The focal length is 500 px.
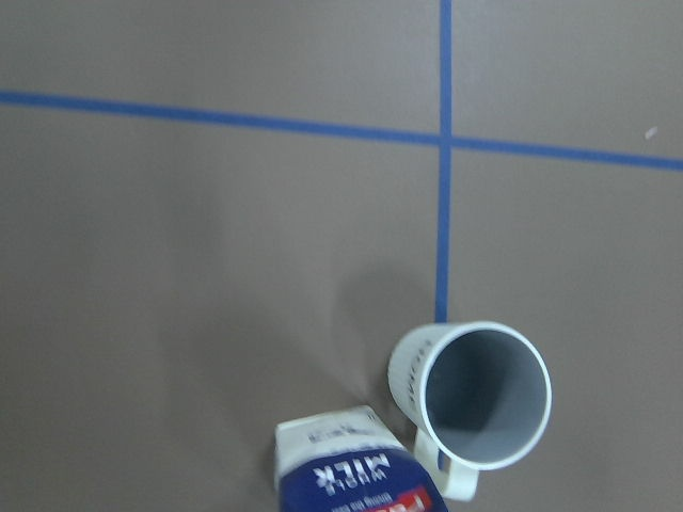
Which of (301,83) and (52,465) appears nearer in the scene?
(52,465)

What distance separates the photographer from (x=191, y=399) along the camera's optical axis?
36.1 cm

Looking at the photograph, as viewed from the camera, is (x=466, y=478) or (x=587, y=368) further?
(x=587, y=368)

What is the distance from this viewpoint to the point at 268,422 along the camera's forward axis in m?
0.37

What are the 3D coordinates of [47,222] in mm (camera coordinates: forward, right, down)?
(361, -214, -27)

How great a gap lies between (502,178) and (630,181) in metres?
0.12

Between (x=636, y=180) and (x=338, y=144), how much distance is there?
0.26m

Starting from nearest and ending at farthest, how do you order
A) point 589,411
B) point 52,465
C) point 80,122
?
point 52,465 < point 80,122 < point 589,411

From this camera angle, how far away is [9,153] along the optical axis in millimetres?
363

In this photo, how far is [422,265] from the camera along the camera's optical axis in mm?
397

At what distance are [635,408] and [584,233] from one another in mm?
150

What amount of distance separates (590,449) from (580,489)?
0.03 m

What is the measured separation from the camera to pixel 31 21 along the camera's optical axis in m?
0.38

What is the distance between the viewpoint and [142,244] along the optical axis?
0.37 metres

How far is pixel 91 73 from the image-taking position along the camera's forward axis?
0.38 m

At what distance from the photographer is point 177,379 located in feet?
1.19

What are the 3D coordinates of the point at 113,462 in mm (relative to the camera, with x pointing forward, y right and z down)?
(350, -161, 144)

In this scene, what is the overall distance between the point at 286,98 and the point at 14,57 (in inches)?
8.07

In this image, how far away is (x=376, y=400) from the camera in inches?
14.94

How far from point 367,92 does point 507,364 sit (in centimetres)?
23.8

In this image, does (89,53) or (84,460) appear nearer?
(84,460)

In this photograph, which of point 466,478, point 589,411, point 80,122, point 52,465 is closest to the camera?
point 466,478

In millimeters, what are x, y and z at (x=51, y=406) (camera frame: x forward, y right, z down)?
(348, -204, 104)
